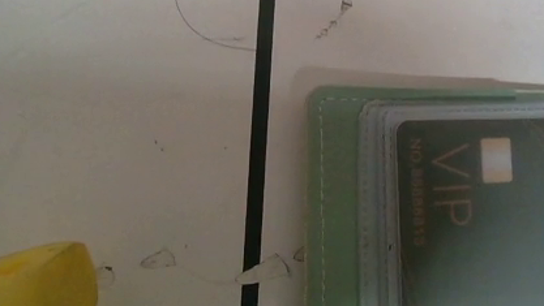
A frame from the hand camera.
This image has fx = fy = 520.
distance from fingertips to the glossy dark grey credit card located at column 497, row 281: 0.05 metres.
